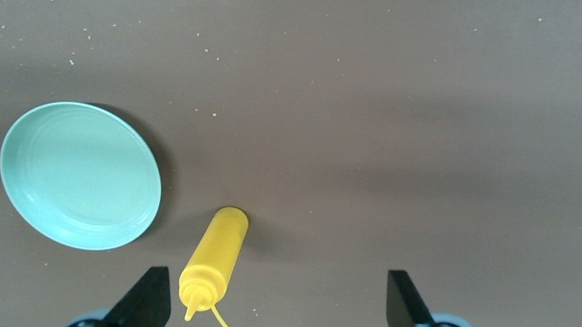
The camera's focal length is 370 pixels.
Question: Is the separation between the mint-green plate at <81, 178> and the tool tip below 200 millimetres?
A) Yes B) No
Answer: B)

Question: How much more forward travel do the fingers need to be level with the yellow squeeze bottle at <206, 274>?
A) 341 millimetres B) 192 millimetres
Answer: B)

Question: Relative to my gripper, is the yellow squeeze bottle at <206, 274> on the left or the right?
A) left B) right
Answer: A)

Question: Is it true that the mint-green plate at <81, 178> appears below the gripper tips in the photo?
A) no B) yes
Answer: A)

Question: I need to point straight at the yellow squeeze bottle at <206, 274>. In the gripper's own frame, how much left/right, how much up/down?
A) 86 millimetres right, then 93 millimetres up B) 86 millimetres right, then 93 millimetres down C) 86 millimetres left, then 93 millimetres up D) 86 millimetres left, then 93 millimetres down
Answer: D)

